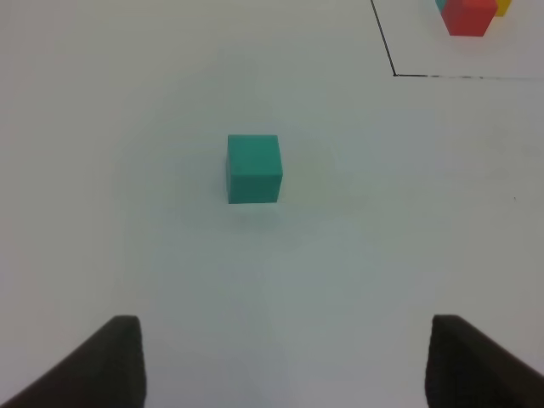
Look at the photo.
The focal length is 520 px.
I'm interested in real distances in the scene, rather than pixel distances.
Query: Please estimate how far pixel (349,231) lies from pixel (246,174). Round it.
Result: 0.10 meters
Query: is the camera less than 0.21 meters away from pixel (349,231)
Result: no
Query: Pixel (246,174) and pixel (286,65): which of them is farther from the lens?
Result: pixel (286,65)
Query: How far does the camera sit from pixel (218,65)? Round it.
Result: 0.52 meters
